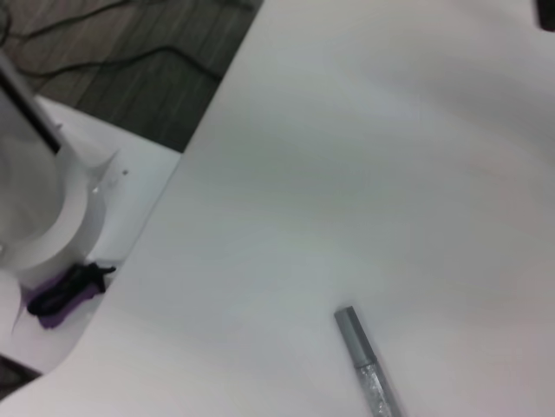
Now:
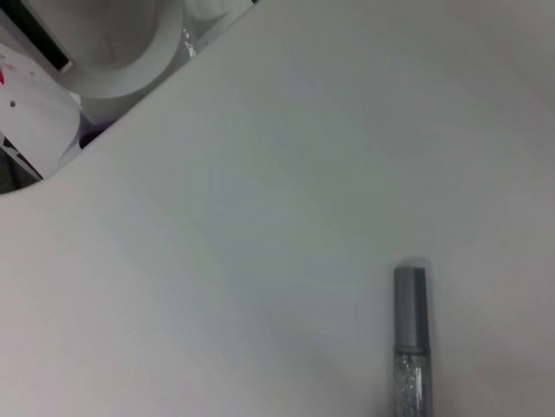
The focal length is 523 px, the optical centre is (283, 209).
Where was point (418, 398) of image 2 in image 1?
[381, 393]
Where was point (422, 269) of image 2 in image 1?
[351, 307]
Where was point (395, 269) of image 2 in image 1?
[334, 314]
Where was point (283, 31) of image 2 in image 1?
[199, 186]
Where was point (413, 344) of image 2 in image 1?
[364, 358]
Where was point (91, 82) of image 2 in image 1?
[22, 255]
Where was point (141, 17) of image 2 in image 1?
[48, 185]
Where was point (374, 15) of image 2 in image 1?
[255, 155]
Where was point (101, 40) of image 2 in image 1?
[18, 216]
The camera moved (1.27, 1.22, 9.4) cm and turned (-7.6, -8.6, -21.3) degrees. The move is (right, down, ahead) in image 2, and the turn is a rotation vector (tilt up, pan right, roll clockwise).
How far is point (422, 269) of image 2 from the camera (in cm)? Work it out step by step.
Same point in image 1: (351, 307)
Lens distortion: small
Without the rotation = (351, 307) rotated by (7.6, 8.6, 21.3) degrees = (401, 272)
Disparity in x = 401 - 422 = -21 px
Pixels from centre = 401 - 283 = 118 px
Depth = (focal length * move right - pixels from centre * move ahead) / disparity = (523 * 1.27 - 118 * 9.4) / (-21) = (664.21 - 1109.2) / (-21) = -444.99 / (-21) = 21.2 cm
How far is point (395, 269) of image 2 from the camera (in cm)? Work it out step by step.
Same point in image 1: (334, 314)
Lens distortion: small
Without the rotation = (334, 314) rotated by (7.6, 8.6, 21.3) degrees = (382, 272)
Disparity in x = 382 - 395 = -13 px
Pixels from centre = 382 - 283 = 99 px
Depth = (focal length * move right - pixels from centre * move ahead) / disparity = (523 * 1.27 - 99 * 9.4) / (-13) = (664.21 - 930.6) / (-13) = -266.39 / (-13) = 20.5 cm
